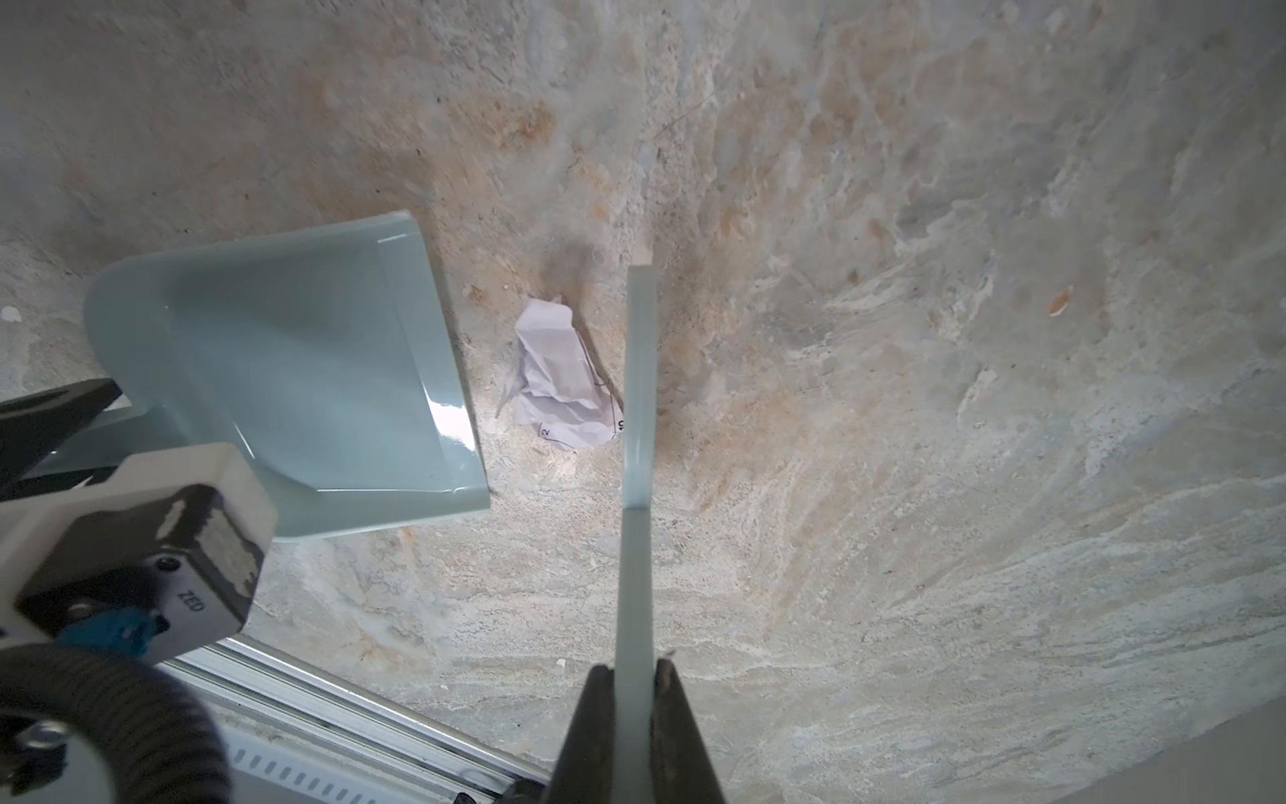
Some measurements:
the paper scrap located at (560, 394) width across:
47 millimetres.
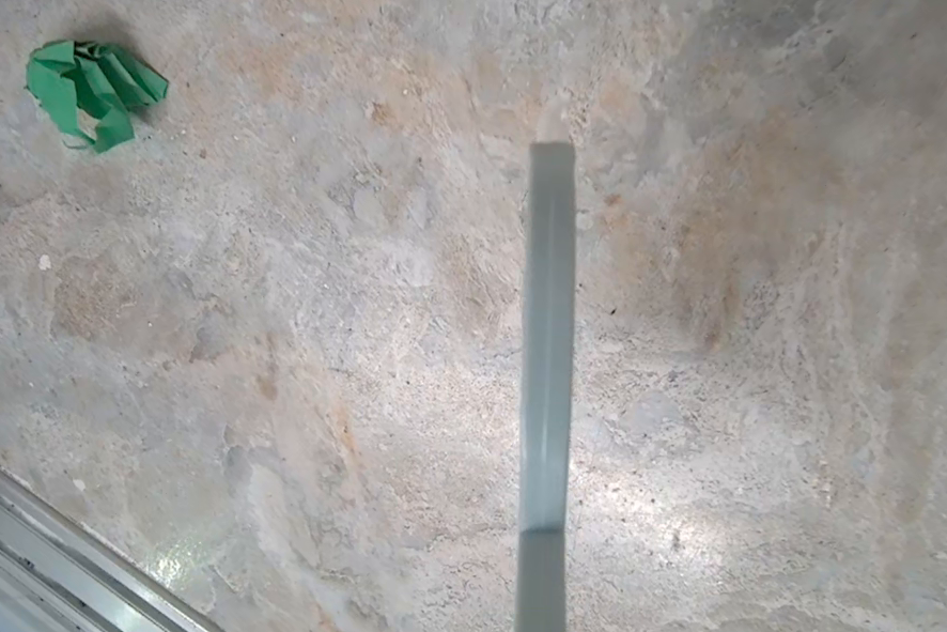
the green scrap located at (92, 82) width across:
43 millimetres.
